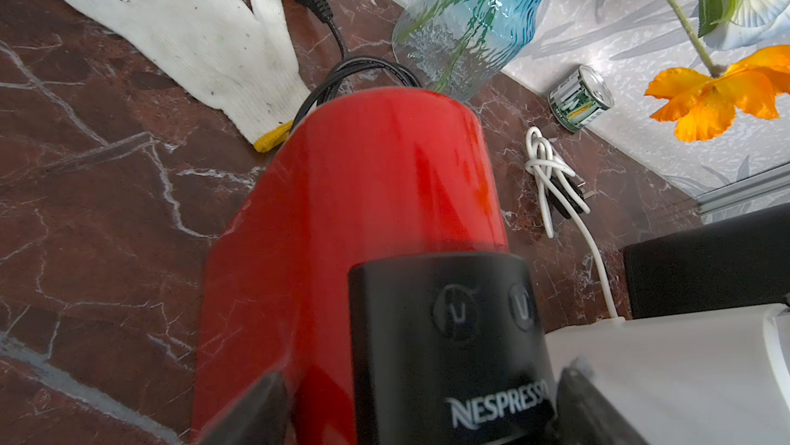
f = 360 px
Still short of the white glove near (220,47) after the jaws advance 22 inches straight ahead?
No.
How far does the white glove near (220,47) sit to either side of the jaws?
Roughly 16.3 centimetres left.
